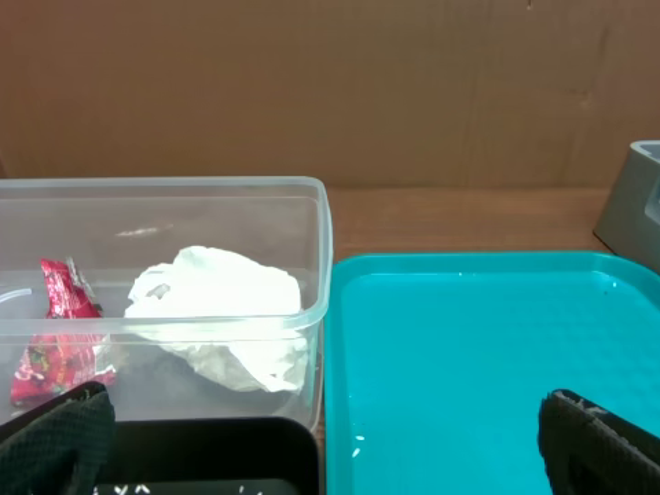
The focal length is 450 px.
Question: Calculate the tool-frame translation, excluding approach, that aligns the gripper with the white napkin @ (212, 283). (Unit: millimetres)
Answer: Left 91 mm and down 101 mm

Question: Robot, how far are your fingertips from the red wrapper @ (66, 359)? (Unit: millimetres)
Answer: 266 mm

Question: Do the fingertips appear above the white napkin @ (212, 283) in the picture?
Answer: No

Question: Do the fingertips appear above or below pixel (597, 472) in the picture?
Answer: Above

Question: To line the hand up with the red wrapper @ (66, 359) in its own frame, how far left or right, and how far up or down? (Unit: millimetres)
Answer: Left 175 mm and down 122 mm

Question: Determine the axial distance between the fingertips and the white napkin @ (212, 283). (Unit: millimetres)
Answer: 223 mm

